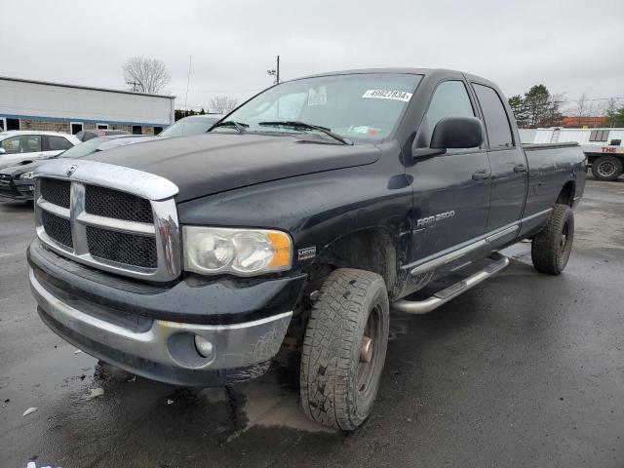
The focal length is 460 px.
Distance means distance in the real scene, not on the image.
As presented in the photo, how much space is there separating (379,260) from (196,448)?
137 cm

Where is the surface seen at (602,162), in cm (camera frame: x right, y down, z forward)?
(1211, -299, 1908)

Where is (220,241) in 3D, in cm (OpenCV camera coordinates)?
(-36, 3, 182)

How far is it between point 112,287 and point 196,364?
49cm

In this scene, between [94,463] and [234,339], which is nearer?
[234,339]

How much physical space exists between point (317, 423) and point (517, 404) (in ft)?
3.99

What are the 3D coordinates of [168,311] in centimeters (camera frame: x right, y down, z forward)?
(-56, 30, 176)

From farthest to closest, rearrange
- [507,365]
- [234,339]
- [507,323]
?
[507,323], [507,365], [234,339]

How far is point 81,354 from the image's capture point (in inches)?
125

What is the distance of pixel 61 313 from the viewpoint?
2.11 meters

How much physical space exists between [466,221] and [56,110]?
33.3 m

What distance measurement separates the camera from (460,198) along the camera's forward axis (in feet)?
10.1

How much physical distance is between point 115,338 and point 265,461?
2.96ft

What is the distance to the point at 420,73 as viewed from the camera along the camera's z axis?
3.15 meters

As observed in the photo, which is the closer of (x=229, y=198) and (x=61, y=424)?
(x=229, y=198)

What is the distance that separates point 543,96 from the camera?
173 ft

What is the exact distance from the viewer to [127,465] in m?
2.09

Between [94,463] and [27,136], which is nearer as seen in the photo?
[94,463]

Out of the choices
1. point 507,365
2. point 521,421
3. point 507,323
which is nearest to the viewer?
point 521,421

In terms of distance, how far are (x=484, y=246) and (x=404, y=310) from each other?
43.3 inches

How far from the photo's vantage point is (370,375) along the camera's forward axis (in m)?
2.51

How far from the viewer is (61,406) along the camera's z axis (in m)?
2.56

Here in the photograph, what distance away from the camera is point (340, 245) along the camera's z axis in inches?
91.6
